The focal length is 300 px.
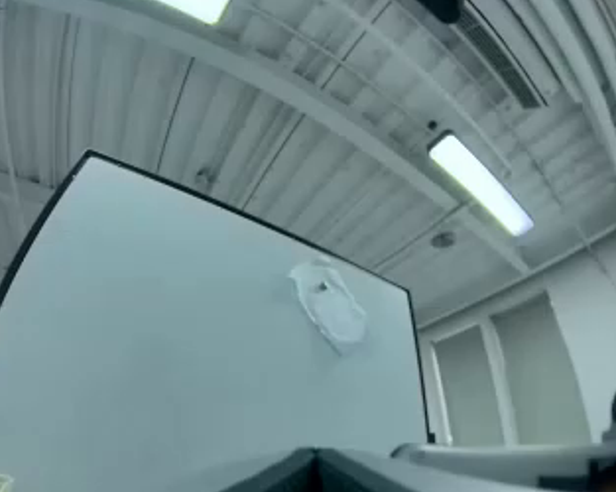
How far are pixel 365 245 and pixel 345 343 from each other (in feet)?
6.036

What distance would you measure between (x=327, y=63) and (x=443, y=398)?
334.3 cm

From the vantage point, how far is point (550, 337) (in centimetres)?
230.7

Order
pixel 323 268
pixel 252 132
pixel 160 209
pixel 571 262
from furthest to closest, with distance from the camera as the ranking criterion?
pixel 571 262
pixel 252 132
pixel 323 268
pixel 160 209

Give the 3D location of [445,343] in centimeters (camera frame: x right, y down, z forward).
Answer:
(166.5, 111.9, 322.3)

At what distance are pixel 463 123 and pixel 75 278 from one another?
1938mm

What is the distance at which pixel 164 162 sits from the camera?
1870 millimetres

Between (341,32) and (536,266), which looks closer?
(341,32)

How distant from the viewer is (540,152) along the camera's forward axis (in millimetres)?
1721

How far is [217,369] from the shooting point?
0.526 meters

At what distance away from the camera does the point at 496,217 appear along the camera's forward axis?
1.811 meters

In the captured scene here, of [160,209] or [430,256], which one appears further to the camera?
[430,256]

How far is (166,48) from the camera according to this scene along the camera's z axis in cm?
133.8

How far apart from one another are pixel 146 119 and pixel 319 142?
104.3 centimetres

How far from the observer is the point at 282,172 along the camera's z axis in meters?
1.968

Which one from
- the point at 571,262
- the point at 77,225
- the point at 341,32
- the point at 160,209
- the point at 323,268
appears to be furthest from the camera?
the point at 571,262

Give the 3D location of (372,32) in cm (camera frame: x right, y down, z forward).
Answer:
(28.1, -94.6, 119.2)

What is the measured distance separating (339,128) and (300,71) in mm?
356

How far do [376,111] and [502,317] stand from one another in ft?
8.363

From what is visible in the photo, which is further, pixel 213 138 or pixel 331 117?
pixel 213 138

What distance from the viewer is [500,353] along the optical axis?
2.638 metres

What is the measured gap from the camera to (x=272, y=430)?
513 mm

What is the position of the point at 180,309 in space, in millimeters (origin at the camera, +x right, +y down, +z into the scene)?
(-256, 122, 551)
